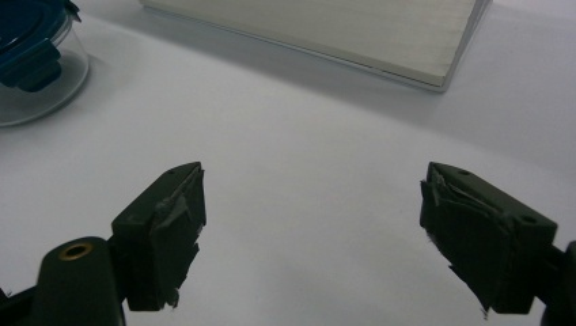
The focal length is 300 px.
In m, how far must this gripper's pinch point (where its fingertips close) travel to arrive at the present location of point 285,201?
0.097

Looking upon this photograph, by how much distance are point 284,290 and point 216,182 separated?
0.093 meters

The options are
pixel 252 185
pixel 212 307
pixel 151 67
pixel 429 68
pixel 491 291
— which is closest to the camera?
pixel 491 291

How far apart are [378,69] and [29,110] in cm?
34.1

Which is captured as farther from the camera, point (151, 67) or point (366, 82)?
point (151, 67)

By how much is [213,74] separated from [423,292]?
0.257 meters

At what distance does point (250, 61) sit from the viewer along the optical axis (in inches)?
11.83

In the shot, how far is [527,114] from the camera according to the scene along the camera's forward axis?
0.740ft

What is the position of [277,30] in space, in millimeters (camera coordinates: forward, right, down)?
(301, -10, -135)

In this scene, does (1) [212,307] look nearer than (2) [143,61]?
Yes

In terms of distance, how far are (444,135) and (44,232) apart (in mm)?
305

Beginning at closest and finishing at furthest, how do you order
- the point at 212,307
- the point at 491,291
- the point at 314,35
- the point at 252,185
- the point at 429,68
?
the point at 491,291 → the point at 212,307 → the point at 252,185 → the point at 429,68 → the point at 314,35

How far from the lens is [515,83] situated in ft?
0.804

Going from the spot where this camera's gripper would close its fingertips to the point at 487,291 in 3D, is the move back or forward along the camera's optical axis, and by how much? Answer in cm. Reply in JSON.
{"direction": "back", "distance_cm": 4.2}

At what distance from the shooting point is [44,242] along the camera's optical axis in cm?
20.9

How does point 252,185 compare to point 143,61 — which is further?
point 143,61

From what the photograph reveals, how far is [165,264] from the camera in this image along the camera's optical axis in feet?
0.226

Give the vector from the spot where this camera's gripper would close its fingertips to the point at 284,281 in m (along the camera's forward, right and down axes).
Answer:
(0.064, -0.011, 0.065)

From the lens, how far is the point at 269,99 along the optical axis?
26.6cm

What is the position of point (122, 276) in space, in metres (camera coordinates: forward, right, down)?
(0.066, -0.037, 0.025)

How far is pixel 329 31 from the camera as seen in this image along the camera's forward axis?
28.9 centimetres

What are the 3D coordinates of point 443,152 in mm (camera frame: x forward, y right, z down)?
(215, 114, -7)

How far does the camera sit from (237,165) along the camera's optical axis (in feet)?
0.752

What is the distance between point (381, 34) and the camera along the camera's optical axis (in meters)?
0.278

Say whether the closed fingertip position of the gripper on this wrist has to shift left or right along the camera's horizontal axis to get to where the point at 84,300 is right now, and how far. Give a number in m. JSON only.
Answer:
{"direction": "left", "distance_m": 0.044}

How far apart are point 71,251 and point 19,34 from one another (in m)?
0.286

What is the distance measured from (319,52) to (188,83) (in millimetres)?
133
